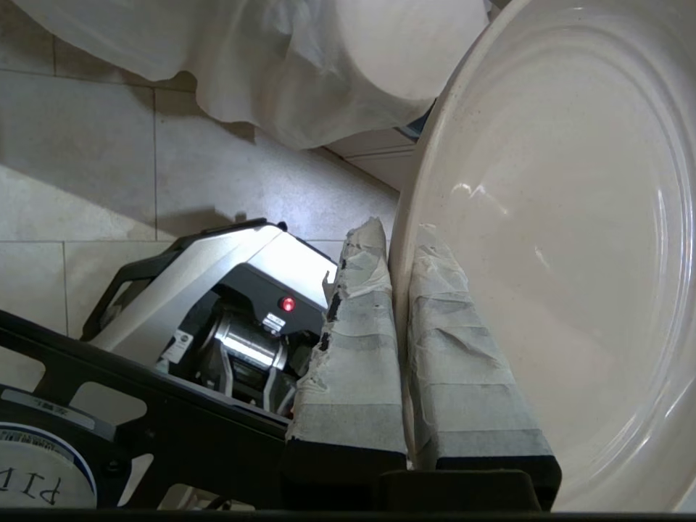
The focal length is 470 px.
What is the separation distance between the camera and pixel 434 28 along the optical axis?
2.320 feet

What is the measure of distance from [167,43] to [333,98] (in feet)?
0.84

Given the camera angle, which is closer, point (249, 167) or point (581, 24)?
point (581, 24)

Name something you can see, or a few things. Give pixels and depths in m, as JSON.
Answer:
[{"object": "plate", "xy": [600, 239], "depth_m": 0.189}]

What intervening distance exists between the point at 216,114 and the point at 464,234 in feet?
2.58

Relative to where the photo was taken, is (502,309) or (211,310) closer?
(502,309)

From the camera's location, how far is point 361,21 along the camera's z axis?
0.67 m

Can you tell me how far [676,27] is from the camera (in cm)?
16.7

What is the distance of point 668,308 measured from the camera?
7.91 inches

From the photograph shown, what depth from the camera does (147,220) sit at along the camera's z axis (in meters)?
1.05

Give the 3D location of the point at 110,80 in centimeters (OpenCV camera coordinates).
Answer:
(-48.9, -37.3, 98.1)

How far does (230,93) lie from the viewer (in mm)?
813

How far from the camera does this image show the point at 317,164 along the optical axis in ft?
3.87

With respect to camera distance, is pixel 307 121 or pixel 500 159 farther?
pixel 307 121

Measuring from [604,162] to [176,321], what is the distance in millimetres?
789

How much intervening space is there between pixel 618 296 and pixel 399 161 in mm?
794

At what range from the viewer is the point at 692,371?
19.8 cm

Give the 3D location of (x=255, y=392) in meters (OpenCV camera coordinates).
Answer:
(-0.179, 0.255, 0.914)
